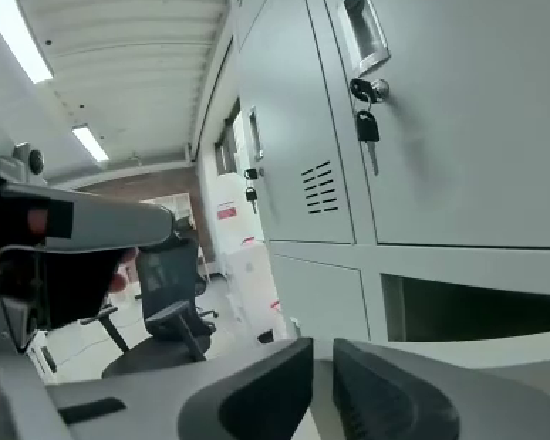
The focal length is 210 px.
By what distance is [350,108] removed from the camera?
0.647 ft

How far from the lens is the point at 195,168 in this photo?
4488mm

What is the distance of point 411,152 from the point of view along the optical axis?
0.146m

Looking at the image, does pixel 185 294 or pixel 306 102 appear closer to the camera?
pixel 306 102

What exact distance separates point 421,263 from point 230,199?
1.438m

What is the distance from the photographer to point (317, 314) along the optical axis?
337 mm

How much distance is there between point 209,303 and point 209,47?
10.954 feet

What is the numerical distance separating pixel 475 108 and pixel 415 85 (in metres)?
0.052

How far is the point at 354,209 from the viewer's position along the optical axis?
8.60 inches

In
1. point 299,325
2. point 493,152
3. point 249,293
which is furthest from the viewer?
point 249,293

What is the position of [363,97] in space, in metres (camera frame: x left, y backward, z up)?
(-0.066, -0.150, 0.101)

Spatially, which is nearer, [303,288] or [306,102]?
[306,102]

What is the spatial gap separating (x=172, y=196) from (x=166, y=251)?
3337 millimetres

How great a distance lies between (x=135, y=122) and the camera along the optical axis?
10.048 feet

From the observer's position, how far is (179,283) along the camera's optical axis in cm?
128.8

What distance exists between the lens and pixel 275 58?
314mm

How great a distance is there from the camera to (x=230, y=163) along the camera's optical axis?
3399mm

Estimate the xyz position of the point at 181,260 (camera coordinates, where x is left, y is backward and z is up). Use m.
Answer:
(0.586, -1.314, -0.243)

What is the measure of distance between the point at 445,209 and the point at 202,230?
4600 millimetres

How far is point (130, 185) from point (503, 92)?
198.30 inches

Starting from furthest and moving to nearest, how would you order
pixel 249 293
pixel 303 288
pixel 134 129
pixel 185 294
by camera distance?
pixel 134 129 > pixel 249 293 > pixel 185 294 > pixel 303 288

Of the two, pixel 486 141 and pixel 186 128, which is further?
pixel 186 128

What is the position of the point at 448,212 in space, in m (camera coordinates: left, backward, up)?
(-0.126, -0.126, 0.008)
